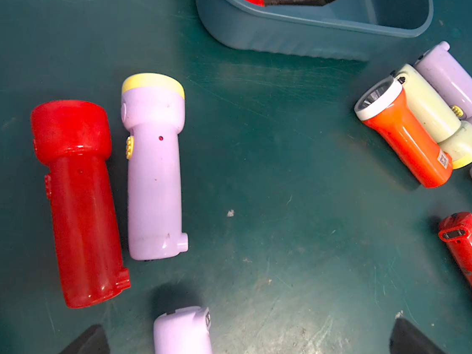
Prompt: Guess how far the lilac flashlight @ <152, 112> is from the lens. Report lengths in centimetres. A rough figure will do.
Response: 19 centimetres

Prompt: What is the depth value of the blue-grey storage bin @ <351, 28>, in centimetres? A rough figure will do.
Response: 24 centimetres

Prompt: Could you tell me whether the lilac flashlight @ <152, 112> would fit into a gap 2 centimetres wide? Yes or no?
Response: no

